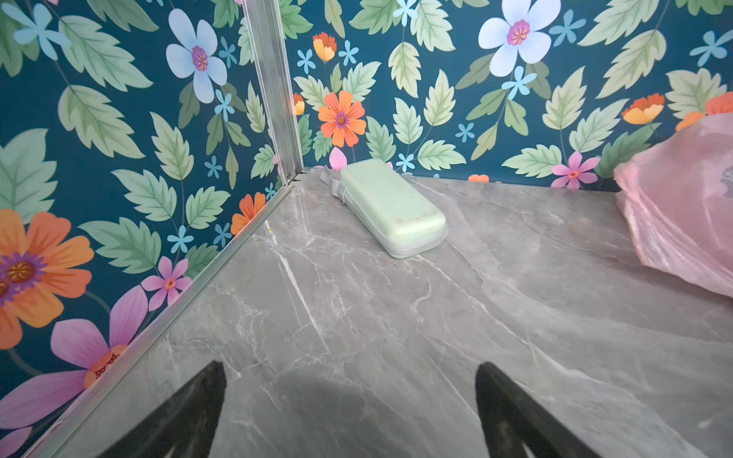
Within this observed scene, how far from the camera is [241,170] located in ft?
1.358

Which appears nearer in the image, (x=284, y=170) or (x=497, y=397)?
(x=497, y=397)

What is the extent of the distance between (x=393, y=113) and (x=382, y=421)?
39.5 centimetres

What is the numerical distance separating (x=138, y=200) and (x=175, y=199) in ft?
0.136

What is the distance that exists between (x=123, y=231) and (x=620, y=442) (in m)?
0.427

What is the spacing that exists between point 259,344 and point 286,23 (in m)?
0.431

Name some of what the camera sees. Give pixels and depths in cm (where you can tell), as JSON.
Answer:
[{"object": "green case", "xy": [392, 208], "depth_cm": 27.7}, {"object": "plastic bag", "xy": [682, 206]}]

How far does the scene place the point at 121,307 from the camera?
10.54 inches

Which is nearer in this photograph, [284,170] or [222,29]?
[222,29]

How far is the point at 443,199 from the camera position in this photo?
36.6cm

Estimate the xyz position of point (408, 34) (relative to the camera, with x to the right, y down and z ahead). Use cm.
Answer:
(7.8, -25.9, 36.1)

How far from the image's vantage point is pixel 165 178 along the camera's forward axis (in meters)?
0.296

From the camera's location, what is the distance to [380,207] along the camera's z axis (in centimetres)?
28.0

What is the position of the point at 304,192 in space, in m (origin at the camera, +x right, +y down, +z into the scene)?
(-0.077, -0.057, 0.404)

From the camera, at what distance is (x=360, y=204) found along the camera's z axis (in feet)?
1.006

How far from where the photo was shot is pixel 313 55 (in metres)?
0.410

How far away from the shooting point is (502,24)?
1.078ft

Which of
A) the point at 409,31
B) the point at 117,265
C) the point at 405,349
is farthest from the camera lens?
the point at 409,31
